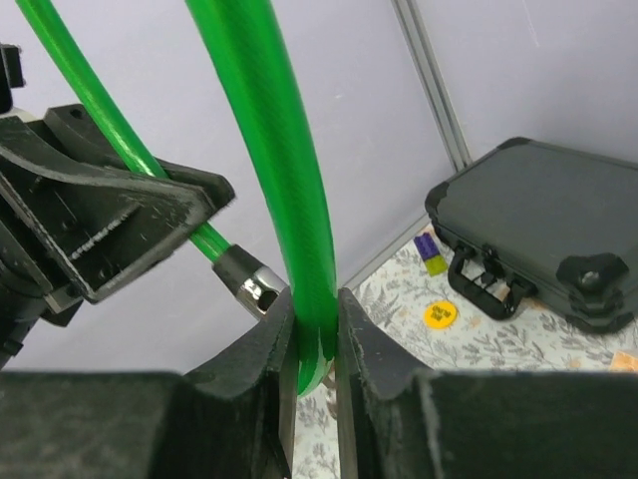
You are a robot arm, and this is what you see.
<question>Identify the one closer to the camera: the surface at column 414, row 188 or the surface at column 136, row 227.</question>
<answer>the surface at column 136, row 227</answer>
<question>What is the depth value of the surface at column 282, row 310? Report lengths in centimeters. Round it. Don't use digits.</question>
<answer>twelve centimetres</answer>
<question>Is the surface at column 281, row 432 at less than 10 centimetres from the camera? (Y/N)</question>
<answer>Y</answer>
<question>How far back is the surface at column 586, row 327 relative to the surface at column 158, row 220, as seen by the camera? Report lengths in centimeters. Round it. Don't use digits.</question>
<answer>thirty centimetres</answer>
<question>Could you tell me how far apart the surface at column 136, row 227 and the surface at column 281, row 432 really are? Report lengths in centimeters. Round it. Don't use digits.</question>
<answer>fifteen centimetres</answer>
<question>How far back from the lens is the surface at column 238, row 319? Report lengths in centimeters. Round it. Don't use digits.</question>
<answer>eighty-one centimetres</answer>
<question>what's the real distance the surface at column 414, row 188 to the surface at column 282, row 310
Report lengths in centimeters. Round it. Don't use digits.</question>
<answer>eighty-four centimetres</answer>
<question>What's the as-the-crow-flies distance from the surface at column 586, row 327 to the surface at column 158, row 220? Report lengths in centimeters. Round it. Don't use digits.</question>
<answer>forty-nine centimetres</answer>
